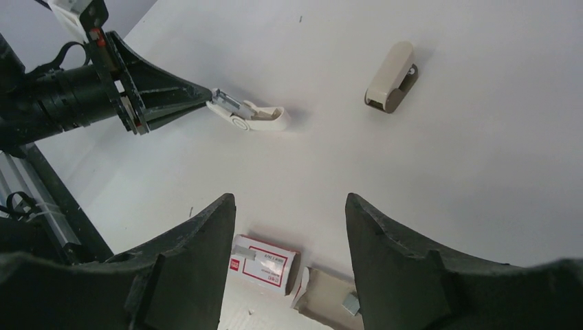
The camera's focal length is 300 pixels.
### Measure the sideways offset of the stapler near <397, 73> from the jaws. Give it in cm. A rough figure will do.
right: 10

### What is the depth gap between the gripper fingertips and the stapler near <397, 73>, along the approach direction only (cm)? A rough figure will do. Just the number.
16

